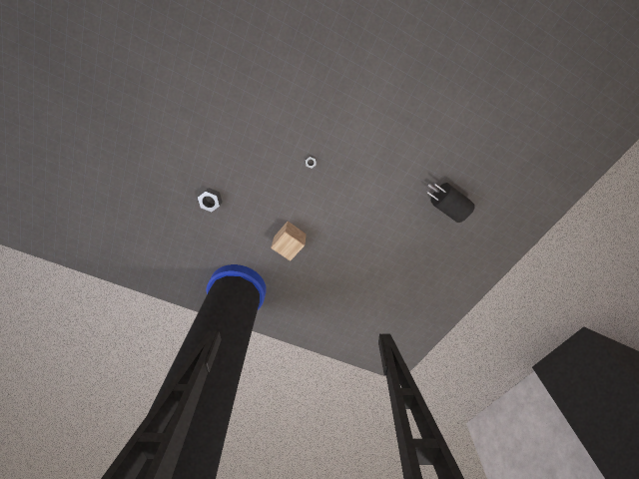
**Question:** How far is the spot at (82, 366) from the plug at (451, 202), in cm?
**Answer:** approximately 217.9 centimeters

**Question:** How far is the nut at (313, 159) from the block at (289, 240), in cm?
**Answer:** approximately 11.1 centimeters

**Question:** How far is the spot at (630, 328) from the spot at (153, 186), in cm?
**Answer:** approximately 213.3 centimeters

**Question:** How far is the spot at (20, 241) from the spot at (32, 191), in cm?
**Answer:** approximately 9.9 centimeters

